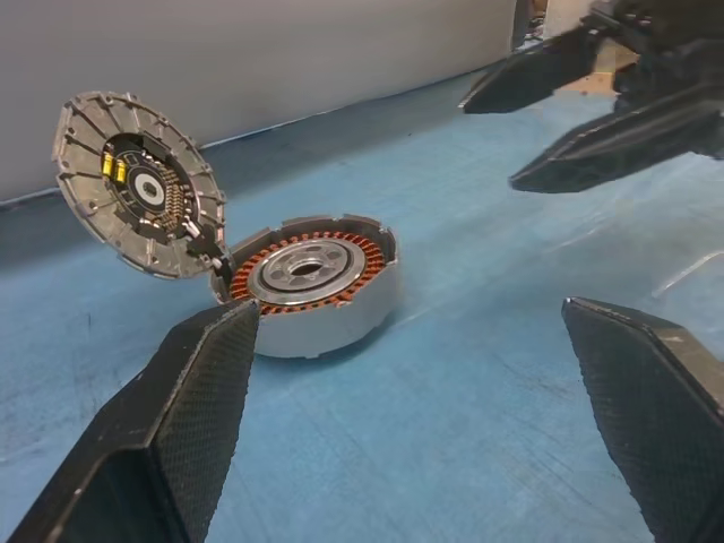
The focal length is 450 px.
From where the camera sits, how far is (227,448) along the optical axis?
0.083 m

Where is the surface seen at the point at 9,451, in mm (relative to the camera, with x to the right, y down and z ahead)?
(-155, 77, 192)

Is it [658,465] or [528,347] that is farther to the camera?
[528,347]

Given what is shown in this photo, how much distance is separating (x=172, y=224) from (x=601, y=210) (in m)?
0.268

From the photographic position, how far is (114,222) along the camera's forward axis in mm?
185

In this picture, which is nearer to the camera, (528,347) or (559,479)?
(559,479)

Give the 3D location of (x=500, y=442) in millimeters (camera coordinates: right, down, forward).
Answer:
(50, 61, 161)

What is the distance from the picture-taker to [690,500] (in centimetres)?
6.3

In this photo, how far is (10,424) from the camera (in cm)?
20.6

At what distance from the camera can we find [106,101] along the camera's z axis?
0.654ft

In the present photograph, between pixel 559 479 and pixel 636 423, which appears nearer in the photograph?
pixel 636 423

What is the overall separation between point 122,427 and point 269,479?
0.114 metres

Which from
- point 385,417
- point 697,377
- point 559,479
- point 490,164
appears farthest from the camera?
point 490,164

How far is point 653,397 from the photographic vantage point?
0.231ft

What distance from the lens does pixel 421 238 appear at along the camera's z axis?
0.986 ft

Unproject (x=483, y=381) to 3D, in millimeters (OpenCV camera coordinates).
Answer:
(50, 45, 187)

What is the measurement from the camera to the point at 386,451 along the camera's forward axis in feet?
0.540

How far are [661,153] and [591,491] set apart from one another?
0.427ft

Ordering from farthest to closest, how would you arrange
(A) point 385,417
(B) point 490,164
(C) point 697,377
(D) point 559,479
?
(B) point 490,164
(A) point 385,417
(D) point 559,479
(C) point 697,377

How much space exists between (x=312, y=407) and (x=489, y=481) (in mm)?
76

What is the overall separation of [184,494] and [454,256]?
229 mm

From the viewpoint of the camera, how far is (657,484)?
70mm

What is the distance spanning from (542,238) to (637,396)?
0.717 ft
